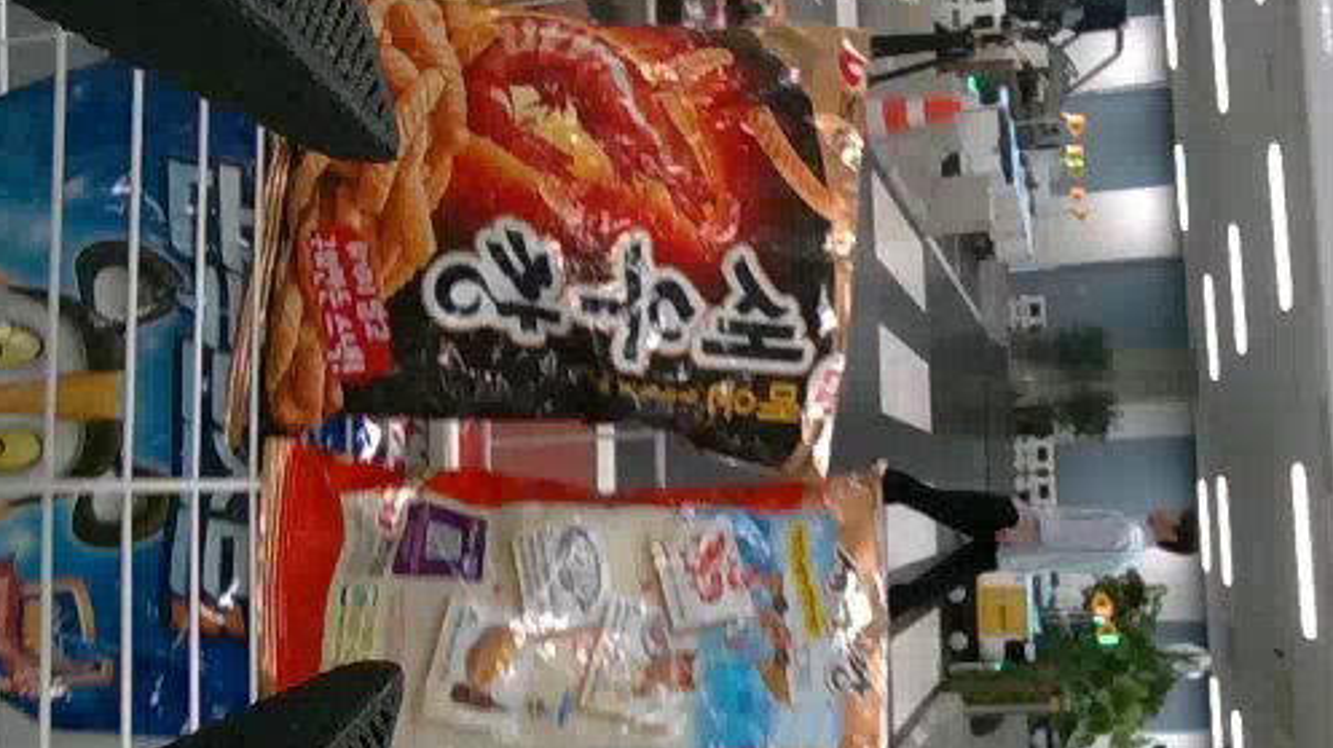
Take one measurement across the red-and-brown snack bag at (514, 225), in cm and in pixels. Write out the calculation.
Actual span ≈ 19.5 cm
Endpoints: (269, 206), (850, 252)
Span in pixels = √((850 − 269)² + (252 − 206)²) = 583 px
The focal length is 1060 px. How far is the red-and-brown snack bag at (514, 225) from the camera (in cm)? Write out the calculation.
Distance from the camera = focal length × actual span / span in pixels = 1060 × 19.5 / 583 = 35.5 cm
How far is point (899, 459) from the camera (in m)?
5.765
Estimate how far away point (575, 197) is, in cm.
35.0
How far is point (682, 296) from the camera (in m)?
0.365
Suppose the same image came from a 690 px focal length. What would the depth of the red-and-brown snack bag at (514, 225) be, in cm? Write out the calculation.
Distance from the camera = focal length × actual span / span in pixels = 690 × 19.5 / 583 = 23.1 cm
